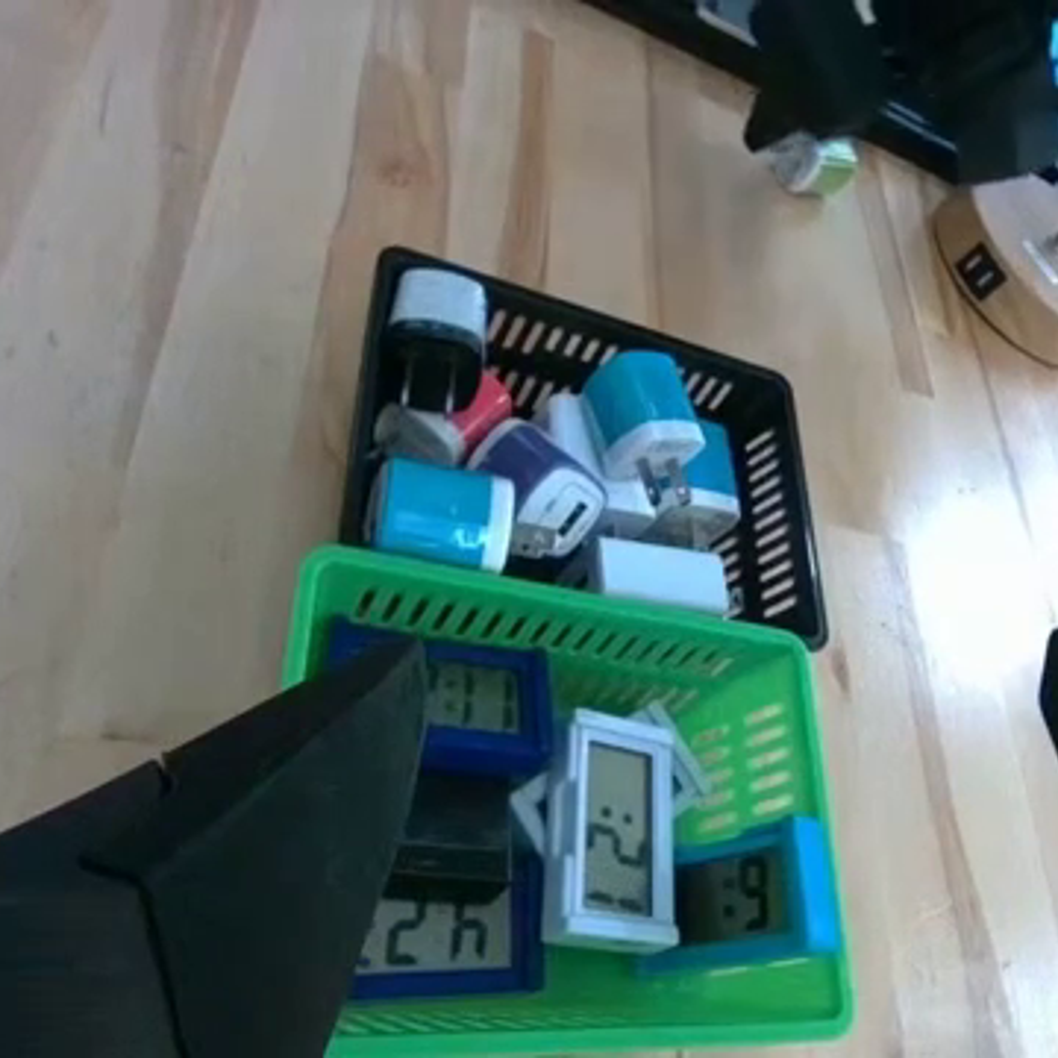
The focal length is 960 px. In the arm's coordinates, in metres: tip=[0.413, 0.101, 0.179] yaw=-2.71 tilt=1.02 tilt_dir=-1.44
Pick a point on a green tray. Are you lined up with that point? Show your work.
Green tray: pixel (639, 656)
Where the gripper would land if lowered straight down: (406, 947)
Gap right in the image: about 0.053 m
Gap up in the image: about 0.084 m
Image right, in the arm's axes = (cos(yaw), sin(yaw)) = (cos(-2.71), sin(-2.71)) = (-0.908, -0.418)
Image up, in the arm's axes = (-sin(yaw), cos(yaw)) = (0.418, -0.908)
Move = gap right * image right + gap up * image up = 0.053 * (-0.908, -0.418) + 0.084 * (0.418, -0.908) = (-0.013, -0.098) m
Goal = tip + move = (0.413, 0.101) + (-0.013, -0.098) = (0.400, 0.003) m
Length of the move = sqrt((-0.013)^2 + (-0.098)^2) = 0.099 m
Lined up (within 0.02 m)? 0.099 >= 0.02, so no
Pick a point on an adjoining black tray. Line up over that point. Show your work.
Adjoining black tray: pixel (553, 339)
Where the gripper would land if lowered straight down: (406, 947)
Gap right in the image: about 0.014 m
Gap up in the image: about 0.194 m
Image right, in the arm's axes = (cos(yaw), sin(yaw)) = (cos(-2.71), sin(-2.71)) = (-0.908, -0.418)
Image up, in the arm's axes = (-sin(yaw), cos(yaw)) = (0.418, -0.908)
Move = gap right * image right + gap up * image up = 0.014 * (-0.908, -0.418) + 0.194 * (0.418, -0.908) = (0.068, -0.182) m
Goal = tip + move = (0.413, 0.101) + (0.068, -0.182) = (0.481, -0.081) m
Length of the move = sqrt(0.068^2 + (-0.182)^2) = 0.194 m
Lined up already (within 0.02 m)? 0.194 >= 0.02, so no
